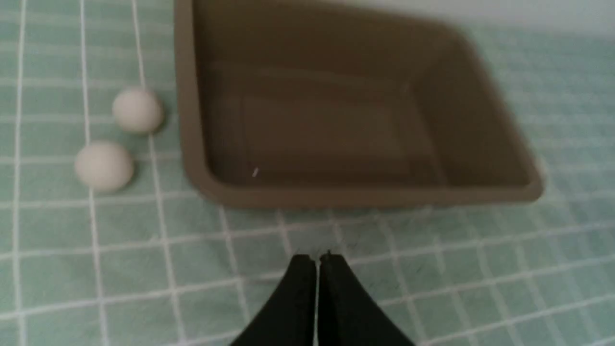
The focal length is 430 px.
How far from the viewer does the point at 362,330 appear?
0.257 ft

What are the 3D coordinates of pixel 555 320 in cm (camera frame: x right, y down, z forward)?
(23.0, 13.3, 40.9)

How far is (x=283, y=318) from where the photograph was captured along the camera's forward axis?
0.082 m

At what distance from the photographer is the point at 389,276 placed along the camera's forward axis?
365mm

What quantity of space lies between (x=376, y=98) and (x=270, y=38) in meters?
0.125

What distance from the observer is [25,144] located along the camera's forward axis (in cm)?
31.6

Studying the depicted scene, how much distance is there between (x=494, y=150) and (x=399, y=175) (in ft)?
0.299

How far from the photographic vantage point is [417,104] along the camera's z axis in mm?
472

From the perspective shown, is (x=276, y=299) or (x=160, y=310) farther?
(x=160, y=310)

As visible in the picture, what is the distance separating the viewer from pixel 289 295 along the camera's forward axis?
91 mm

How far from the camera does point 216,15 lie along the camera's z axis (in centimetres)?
36.3

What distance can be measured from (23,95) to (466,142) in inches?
15.35

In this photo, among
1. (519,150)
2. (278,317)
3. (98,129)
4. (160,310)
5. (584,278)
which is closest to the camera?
(278,317)

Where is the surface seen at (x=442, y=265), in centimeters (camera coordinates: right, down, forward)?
(11.8, 7.8, 38.5)

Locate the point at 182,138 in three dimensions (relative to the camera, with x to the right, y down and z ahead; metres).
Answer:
(-0.076, -0.024, 0.260)

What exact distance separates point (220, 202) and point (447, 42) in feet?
1.098

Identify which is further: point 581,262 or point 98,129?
point 581,262

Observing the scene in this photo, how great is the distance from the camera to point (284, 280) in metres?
0.099

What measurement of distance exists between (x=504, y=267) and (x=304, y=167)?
21.1cm

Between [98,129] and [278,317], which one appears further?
[98,129]

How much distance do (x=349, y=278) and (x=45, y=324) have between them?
10.10 inches

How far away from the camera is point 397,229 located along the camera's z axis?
38.7 centimetres

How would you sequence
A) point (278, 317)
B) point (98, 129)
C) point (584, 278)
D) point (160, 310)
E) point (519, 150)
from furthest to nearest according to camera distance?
point (584, 278), point (519, 150), point (98, 129), point (160, 310), point (278, 317)
